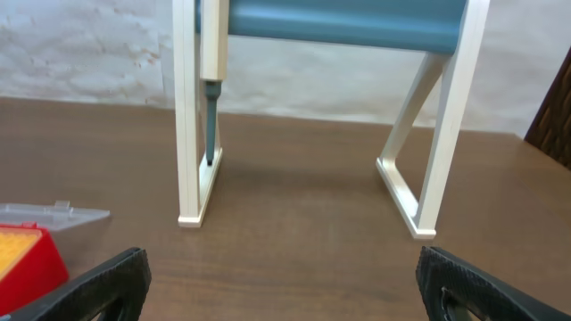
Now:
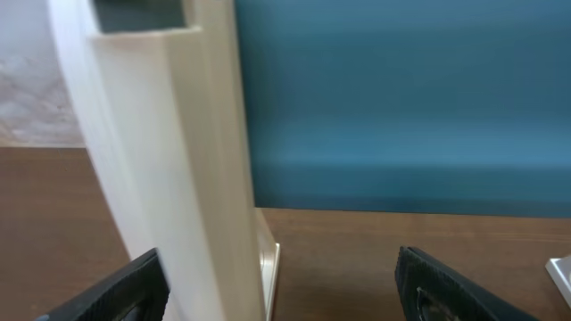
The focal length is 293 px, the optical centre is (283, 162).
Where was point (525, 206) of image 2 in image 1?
[315, 35]
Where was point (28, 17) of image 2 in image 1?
out of view
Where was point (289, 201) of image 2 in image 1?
[241, 31]
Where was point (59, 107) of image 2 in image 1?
[45, 57]
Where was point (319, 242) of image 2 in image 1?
[250, 153]
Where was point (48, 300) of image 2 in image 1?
[42, 173]
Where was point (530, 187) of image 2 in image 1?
[315, 28]
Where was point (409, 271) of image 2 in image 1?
on the gripper
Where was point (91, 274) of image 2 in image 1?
[76, 162]
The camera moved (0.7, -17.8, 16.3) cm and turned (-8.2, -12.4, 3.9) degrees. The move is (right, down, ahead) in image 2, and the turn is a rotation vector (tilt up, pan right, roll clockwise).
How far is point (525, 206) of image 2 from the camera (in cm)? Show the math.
In image 1: (315, 35)
Lens distortion: small
With the camera's turn undone = (315, 35) rotated by (8.2, 12.4, -3.9) degrees = (376, -31)
Parallax in y = -31 - 206 = -237 px
Pixels from centre = -31 - 162 = -193 px
Depth = (focal length · move down - pixels from centre · move ahead) / parallax = (293 · (-17.8) - (-193) · 16.3) / (-237) = (-5215.4 - (-3145.9)) / (-237) = -2069.5 / (-237) = 8.7 cm
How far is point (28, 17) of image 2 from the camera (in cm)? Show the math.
In image 1: out of view, so can't triangulate
Depth by eye ≈ 38.7 cm
